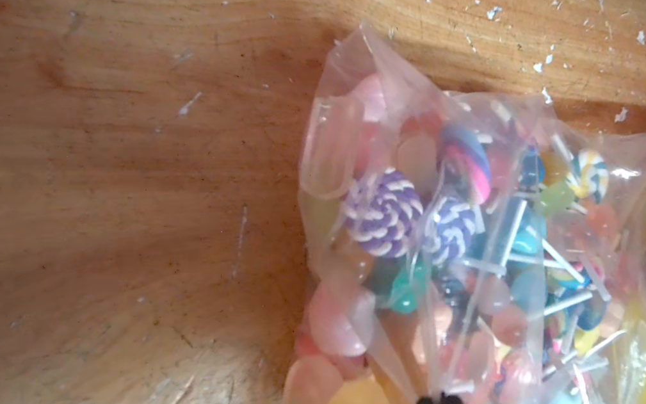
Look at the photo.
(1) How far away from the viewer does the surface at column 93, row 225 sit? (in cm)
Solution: 14.2 cm
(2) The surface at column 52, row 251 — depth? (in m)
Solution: 0.140 m
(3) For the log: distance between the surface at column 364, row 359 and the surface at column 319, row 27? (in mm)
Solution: 104 mm
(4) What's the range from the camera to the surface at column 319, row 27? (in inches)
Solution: 6.0 in
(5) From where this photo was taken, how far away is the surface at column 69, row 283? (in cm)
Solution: 14.2 cm
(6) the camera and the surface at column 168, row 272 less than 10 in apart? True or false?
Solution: true
